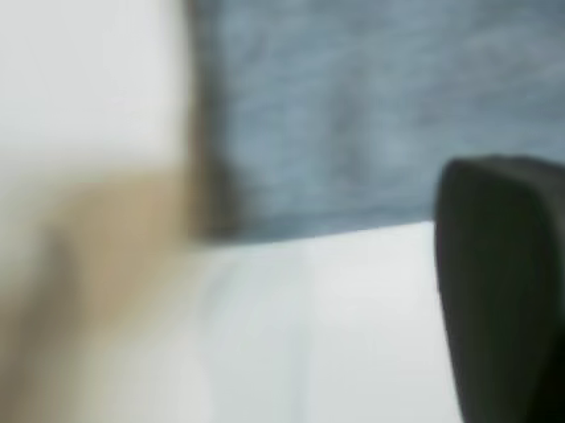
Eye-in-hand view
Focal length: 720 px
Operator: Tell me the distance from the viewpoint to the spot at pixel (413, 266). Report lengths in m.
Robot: 0.172 metres
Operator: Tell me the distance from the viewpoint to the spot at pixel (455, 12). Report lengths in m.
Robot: 0.171 metres
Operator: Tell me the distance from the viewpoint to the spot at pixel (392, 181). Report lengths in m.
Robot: 0.171 metres
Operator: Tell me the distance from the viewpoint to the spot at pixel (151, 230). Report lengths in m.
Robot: 0.162 metres
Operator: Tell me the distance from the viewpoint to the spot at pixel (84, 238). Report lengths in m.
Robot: 0.160 metres
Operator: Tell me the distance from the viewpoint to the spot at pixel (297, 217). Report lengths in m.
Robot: 0.167 metres
